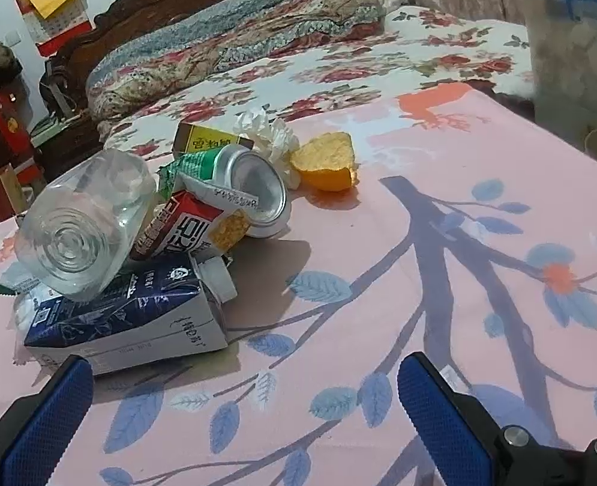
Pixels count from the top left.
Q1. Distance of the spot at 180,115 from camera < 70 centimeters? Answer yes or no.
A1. No

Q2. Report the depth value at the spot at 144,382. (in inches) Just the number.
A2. 8

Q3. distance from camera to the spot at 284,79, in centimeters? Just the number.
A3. 105

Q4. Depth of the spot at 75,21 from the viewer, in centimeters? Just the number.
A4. 169

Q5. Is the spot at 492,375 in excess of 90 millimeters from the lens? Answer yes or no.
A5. Yes

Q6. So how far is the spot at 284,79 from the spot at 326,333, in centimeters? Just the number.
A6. 100

